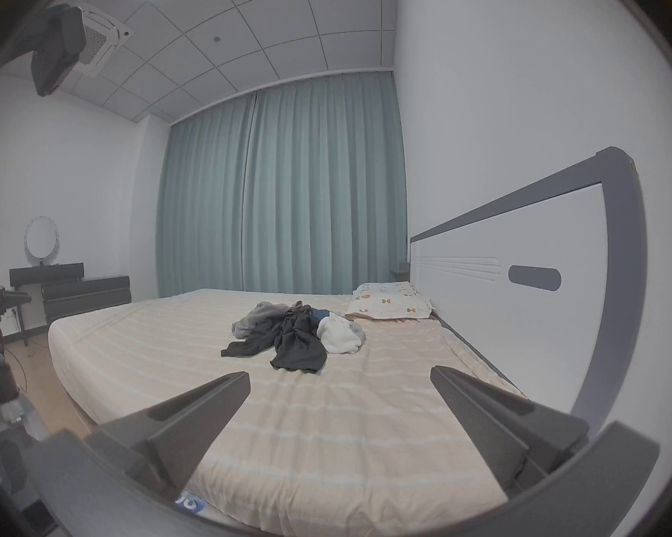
Operator: Need to know if the surface at [324, 138] is further from the camera than the surface at [410, 212]. Answer in JSON.
Robot: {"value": true}
Operator: Need to know if the surface at [441, 433] is further from the camera than the surface at [514, 311]. Answer in JSON.
Robot: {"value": false}
Operator: Need to know if the surface at [389, 295] is further from the camera than the surface at [269, 243]. Answer in JSON.
Robot: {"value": false}
Operator: I'd like the distance from the camera to the surface at [313, 244]. In centimeters, please. Answer in JSON.
Robot: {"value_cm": 193}
